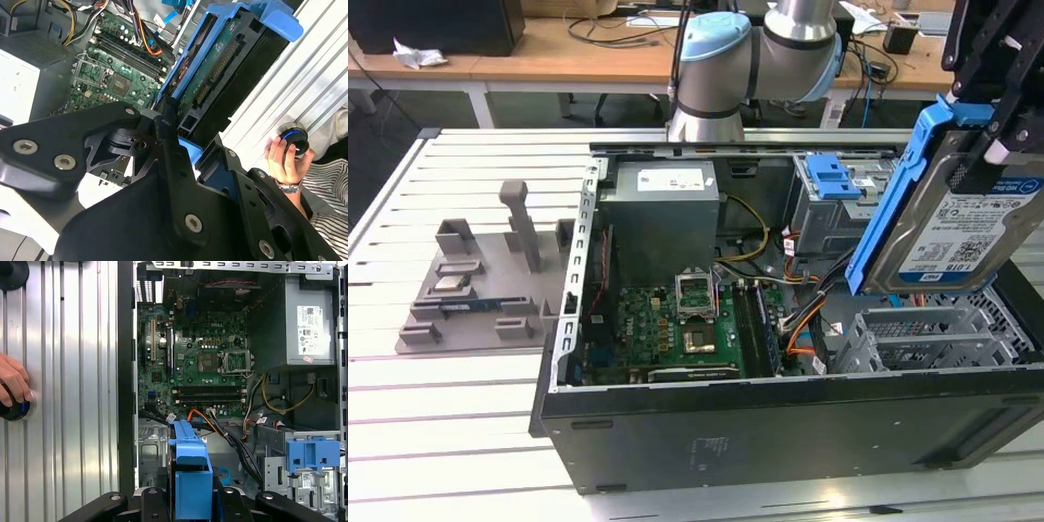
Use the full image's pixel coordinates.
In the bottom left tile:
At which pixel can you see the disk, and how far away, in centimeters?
[190, 469], 12.7 centimeters

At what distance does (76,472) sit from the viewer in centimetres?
46.7

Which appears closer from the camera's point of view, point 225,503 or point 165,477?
point 225,503

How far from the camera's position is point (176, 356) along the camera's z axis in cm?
46.6

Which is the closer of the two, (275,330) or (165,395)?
(275,330)

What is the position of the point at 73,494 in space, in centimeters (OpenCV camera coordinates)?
(-21.6, 21.8, 46.6)

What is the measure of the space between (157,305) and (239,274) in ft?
0.64

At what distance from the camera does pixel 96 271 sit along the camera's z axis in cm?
47.8

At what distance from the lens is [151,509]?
0.312 feet

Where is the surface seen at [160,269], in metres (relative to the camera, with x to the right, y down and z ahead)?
(-0.018, -0.183, 0.314)

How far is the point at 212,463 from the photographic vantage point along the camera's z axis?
486 mm

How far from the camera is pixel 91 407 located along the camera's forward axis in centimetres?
47.3

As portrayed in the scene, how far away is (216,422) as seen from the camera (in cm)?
42.0

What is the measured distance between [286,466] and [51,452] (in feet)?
1.50

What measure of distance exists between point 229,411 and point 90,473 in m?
0.34

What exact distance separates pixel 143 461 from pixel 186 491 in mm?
370

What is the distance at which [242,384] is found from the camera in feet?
1.56

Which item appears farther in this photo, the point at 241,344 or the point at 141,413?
the point at 241,344
